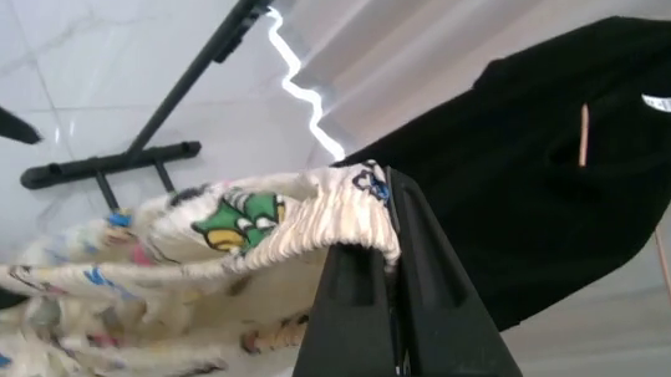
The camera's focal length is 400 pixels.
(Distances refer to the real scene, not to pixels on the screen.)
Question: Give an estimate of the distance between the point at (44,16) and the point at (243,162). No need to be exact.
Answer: 59cm or so.

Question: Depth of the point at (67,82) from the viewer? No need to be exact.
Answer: Looks like 93cm.

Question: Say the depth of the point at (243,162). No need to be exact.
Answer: Approximately 120cm.

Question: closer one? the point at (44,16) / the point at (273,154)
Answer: The point at (44,16) is closer to the camera.

